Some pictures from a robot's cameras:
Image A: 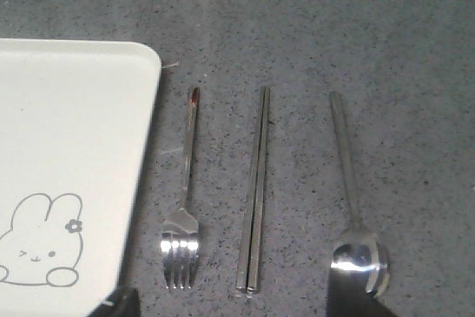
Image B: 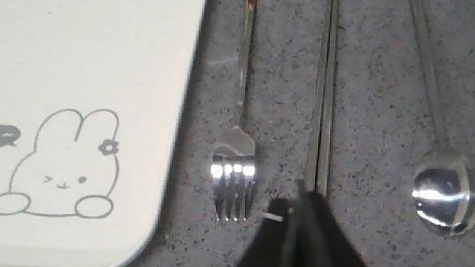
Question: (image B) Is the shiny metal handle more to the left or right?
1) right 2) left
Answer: 1

